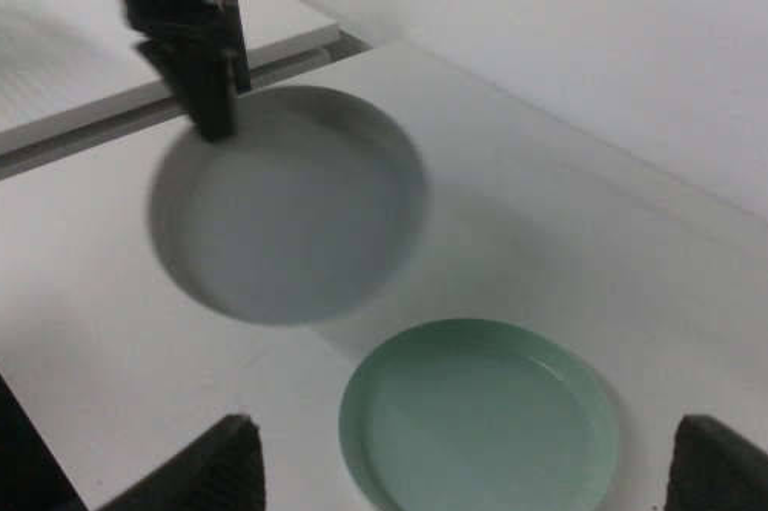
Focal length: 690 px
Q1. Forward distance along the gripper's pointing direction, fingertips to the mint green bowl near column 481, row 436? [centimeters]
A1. 29.8 cm.

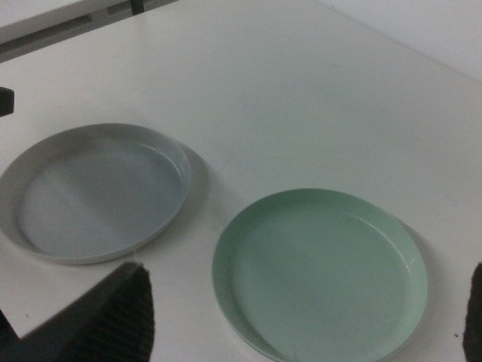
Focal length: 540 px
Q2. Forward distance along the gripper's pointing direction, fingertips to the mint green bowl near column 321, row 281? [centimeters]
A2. 29.6 cm.

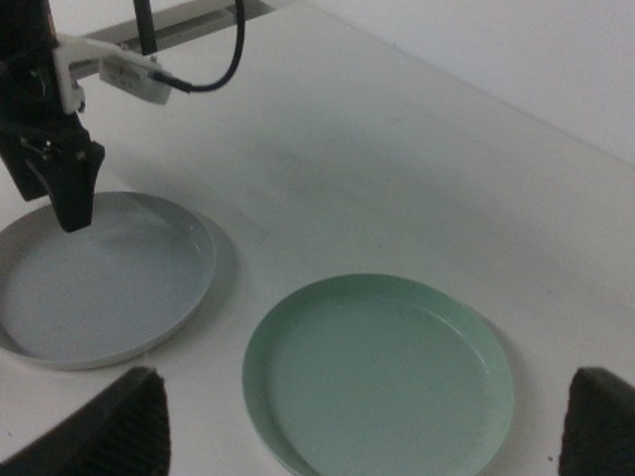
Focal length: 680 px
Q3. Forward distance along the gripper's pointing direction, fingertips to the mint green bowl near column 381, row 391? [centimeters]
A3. 29.6 cm.

